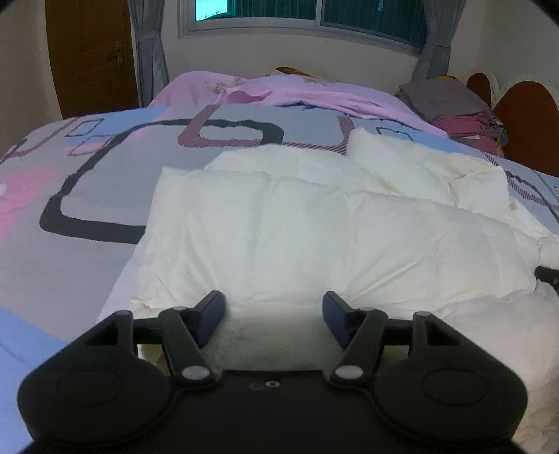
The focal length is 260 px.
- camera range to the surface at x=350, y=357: 67mm
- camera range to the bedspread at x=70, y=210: 214mm
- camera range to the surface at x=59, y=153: 296mm
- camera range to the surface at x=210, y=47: 1274mm
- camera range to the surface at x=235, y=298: 139mm
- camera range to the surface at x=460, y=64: 1166mm
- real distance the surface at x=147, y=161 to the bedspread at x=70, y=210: 110mm
